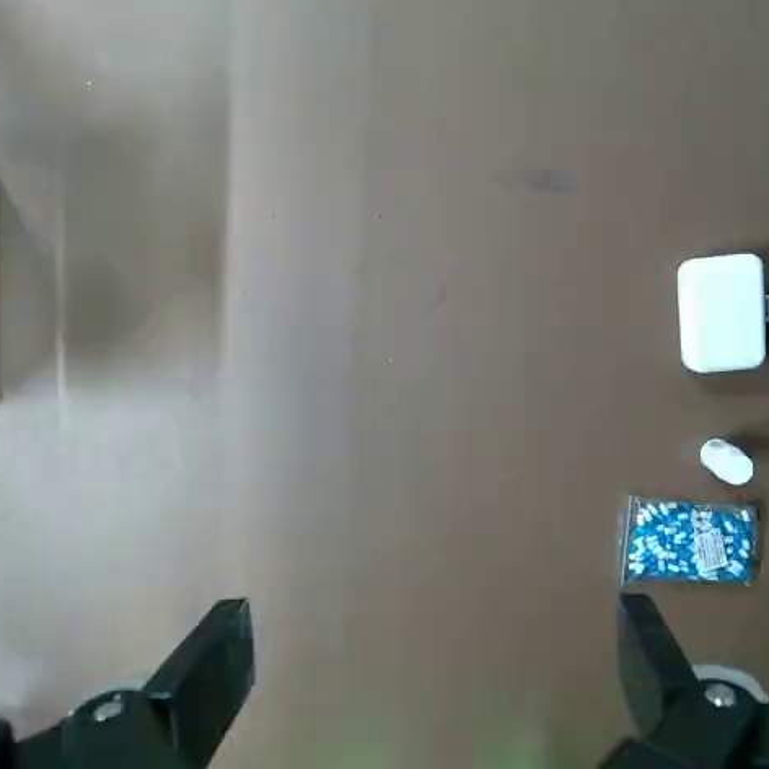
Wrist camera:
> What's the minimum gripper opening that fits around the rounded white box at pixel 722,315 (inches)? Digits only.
3.1
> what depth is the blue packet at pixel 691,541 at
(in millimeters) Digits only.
647
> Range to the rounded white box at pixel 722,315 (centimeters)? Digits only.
59.0
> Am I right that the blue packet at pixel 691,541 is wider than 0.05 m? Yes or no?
Yes.
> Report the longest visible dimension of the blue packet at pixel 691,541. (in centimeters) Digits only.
14.3
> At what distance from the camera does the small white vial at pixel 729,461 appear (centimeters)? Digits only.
59.6
